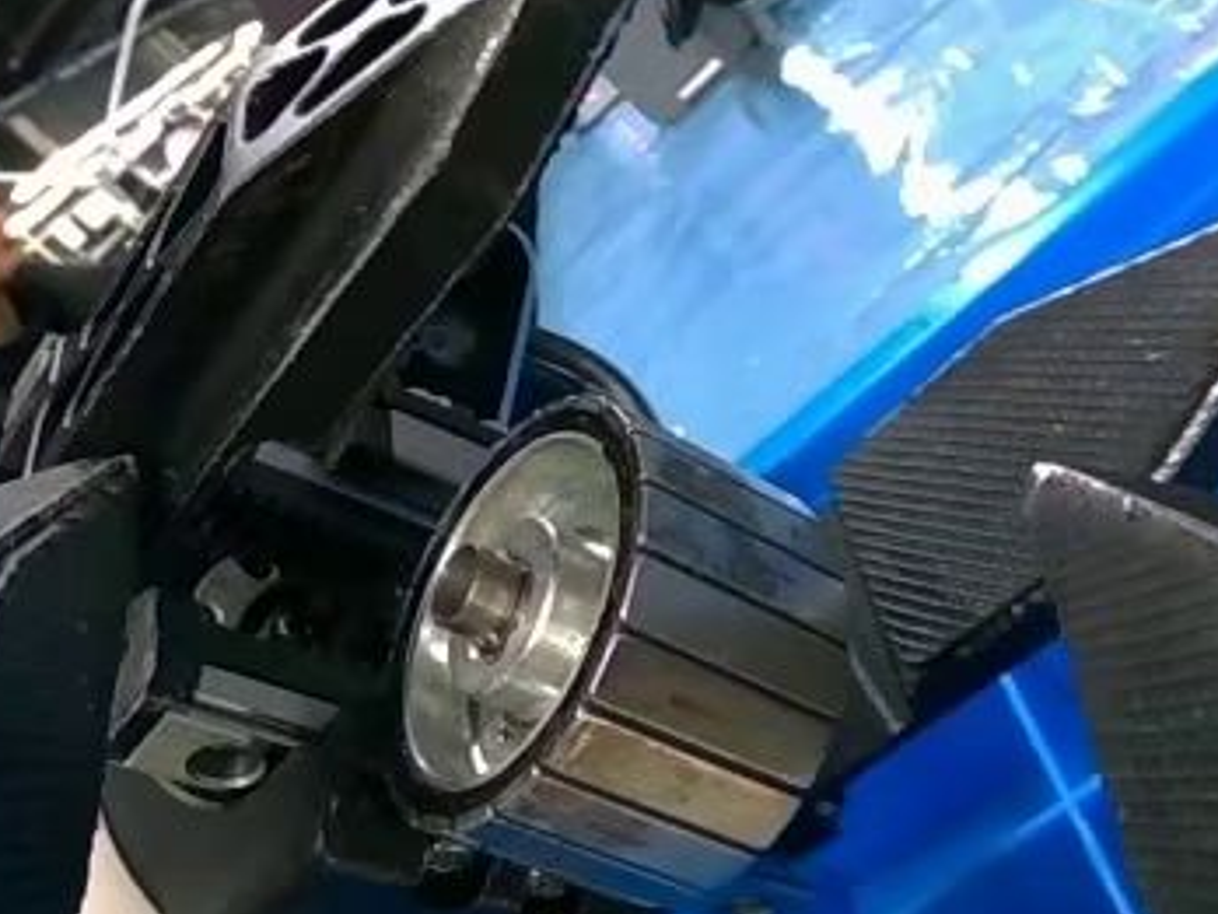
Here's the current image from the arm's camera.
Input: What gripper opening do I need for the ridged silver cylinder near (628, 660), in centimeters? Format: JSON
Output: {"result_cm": 3.5}
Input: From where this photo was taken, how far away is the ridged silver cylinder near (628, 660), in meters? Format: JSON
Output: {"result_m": 0.098}
